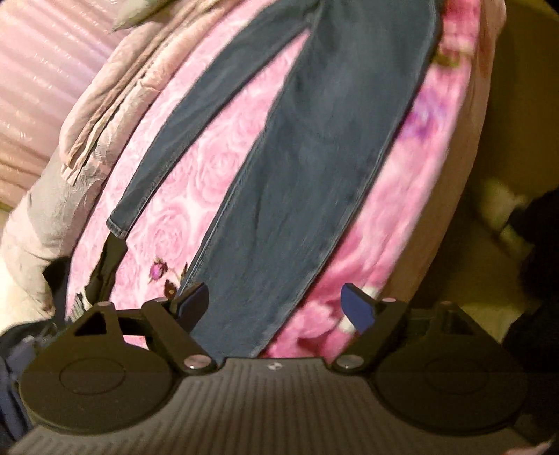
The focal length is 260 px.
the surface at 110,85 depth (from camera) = 54 centimetres
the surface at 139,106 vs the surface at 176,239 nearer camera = The surface at 176,239
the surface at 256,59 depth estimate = 44 centimetres
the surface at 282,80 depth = 38 centimetres
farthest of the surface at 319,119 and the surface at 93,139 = The surface at 93,139
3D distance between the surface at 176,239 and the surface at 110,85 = 55 centimetres
